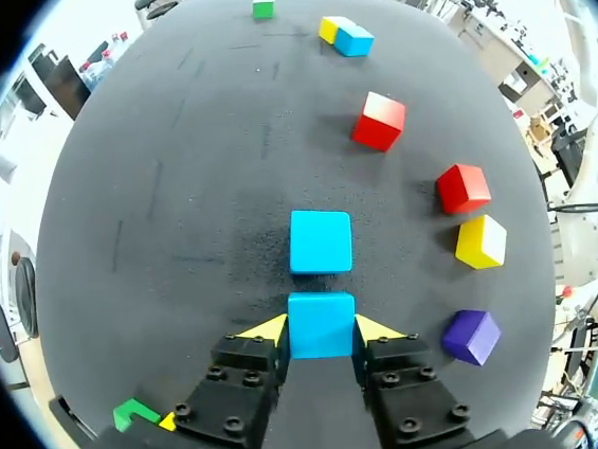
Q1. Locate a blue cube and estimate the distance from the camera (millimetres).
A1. x=320, y=316, 94 mm

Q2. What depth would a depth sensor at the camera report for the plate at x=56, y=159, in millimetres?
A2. not in this picture

